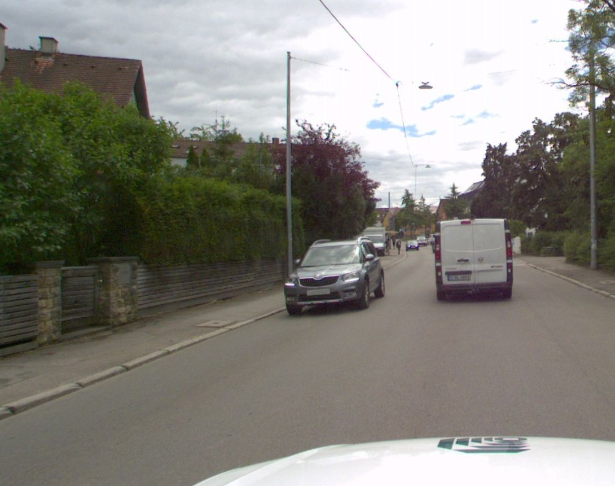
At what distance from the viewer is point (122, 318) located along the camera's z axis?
11746 mm

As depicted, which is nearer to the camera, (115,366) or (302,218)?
(115,366)

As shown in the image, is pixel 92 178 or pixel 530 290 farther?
pixel 530 290

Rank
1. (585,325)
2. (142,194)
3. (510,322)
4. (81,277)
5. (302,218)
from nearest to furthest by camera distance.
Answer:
(585,325)
(510,322)
(81,277)
(142,194)
(302,218)

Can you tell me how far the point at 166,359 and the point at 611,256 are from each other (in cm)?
1691

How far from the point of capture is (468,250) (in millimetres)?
11938

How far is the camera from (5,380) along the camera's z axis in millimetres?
7586

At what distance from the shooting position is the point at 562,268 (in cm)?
2269

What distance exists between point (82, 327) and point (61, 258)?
1.60 meters

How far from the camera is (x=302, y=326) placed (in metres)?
10.5

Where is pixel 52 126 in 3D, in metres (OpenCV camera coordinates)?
(-3.66, -1.79, 9.98)

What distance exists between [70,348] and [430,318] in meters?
5.52

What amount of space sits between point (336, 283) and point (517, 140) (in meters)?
34.3

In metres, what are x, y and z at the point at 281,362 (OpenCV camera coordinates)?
(-0.23, 1.49, 7.40)

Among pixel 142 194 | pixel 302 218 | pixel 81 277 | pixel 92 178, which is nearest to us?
pixel 81 277

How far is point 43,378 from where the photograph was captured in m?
7.69

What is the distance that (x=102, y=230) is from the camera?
1296 cm

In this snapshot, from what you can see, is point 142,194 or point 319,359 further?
point 142,194

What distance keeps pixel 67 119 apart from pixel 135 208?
1917 millimetres

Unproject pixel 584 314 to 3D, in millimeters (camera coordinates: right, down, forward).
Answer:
(5112, 1345, 9277)

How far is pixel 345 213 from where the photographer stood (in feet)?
91.8

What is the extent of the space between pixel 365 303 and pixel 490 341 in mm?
5742

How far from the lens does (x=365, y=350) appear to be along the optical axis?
7520mm
